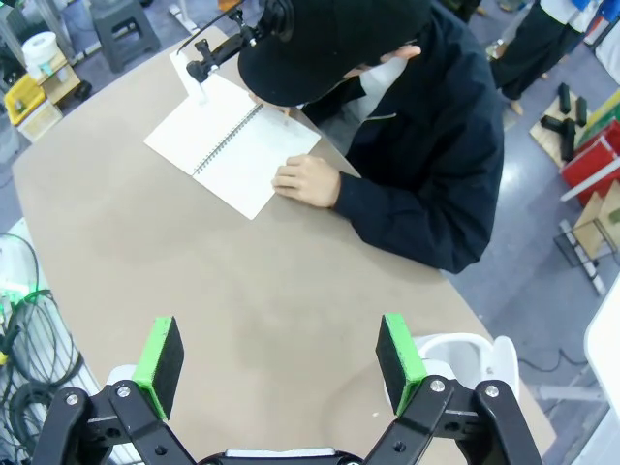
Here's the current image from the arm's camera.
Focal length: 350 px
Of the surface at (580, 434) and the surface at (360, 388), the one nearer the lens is the surface at (360, 388).
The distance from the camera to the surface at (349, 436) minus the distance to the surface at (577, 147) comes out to -1.1 m.
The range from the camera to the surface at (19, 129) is 1.4 m.
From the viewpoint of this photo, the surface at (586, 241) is 1.4 m away.
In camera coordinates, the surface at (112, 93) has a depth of 0.7 m.
